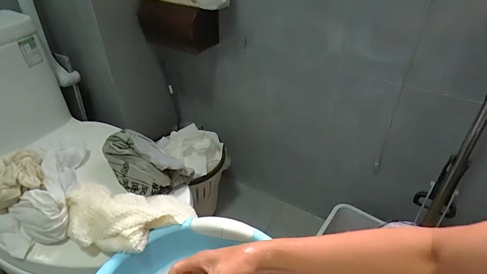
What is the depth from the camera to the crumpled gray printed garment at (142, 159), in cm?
64.3
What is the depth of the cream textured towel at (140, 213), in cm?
54.4
